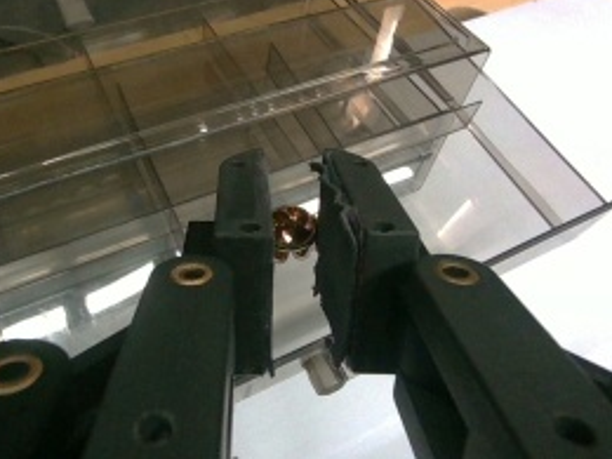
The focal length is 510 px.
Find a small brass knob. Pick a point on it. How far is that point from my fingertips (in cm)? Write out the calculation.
Where the fingertips would meet: pixel (291, 206), depth ~ 11.2 cm
Small brass knob: pixel (288, 227), depth ~ 11.1 cm
Forward = object depth - fingertip depth = 11.1 - 11.2 = -0.1 cm
Right of the fingertips ~ -0.1 cm
Down from the fingertips ~ 0.5 cm
Distance = sqrt(forward**2 + right**2 + down**2) = sqrt((-0.1)**2 + (-0.1)**2 + 0.5**2) = 0.5 cm
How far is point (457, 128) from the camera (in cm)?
23.2
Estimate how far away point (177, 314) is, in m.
0.063
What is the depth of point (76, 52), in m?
0.260
